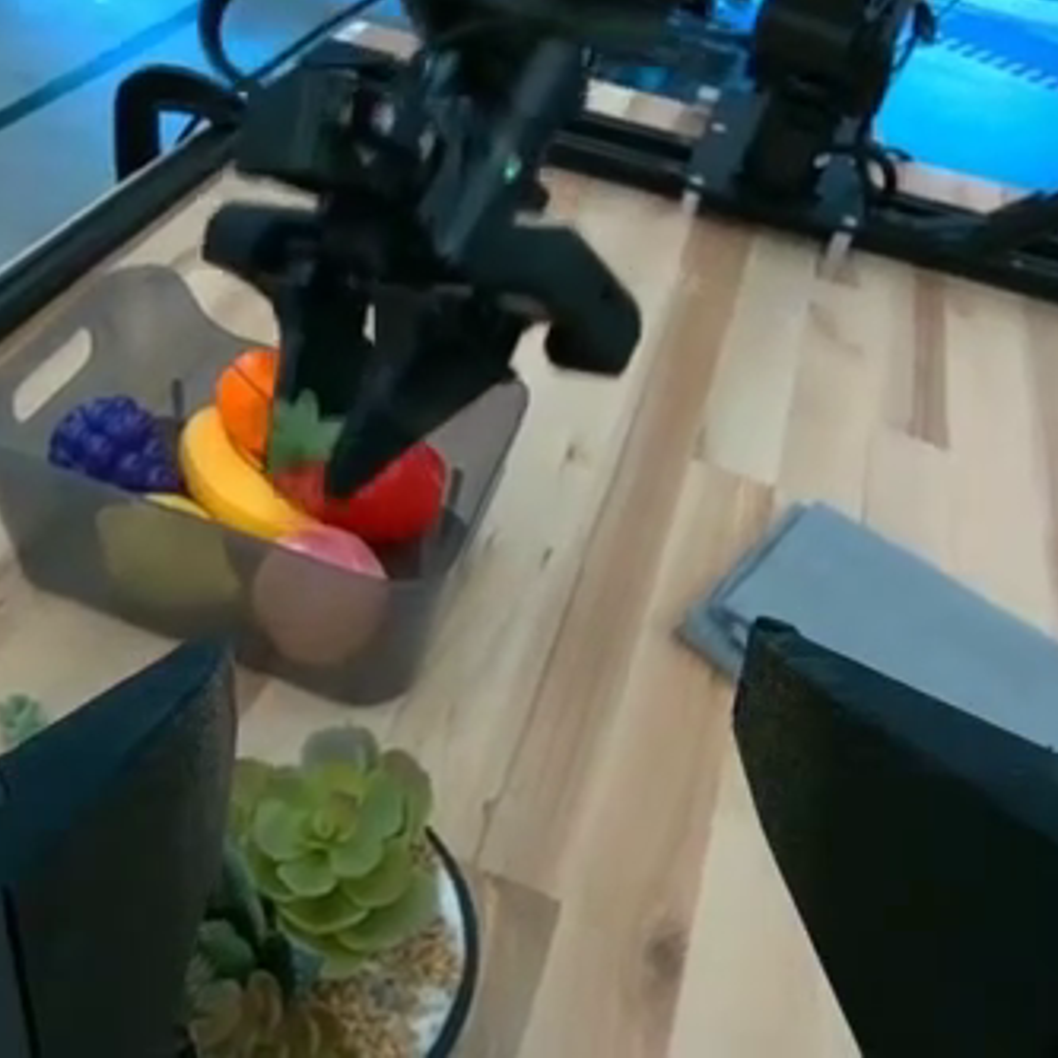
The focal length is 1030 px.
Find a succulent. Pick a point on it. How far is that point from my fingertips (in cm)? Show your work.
Where the fingertips would meet: pixel (480, 676), depth ≈ 11.0 cm
Succulent: pixel (335, 808), depth ≈ 28.4 cm
Forward = object depth − fingertip depth = 28.4 − 11.0 = 17.4 cm
Right of the fingertips ≈ -2.4 cm
Down from the fingertips ≈ 6.7 cm
Distance = √(forward² + right² + down²) = √(17.4² + (-2.4)² + 6.7²) = 18.8 cm
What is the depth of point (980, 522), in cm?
52.2
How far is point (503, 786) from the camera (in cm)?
38.3
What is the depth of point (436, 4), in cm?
34.0
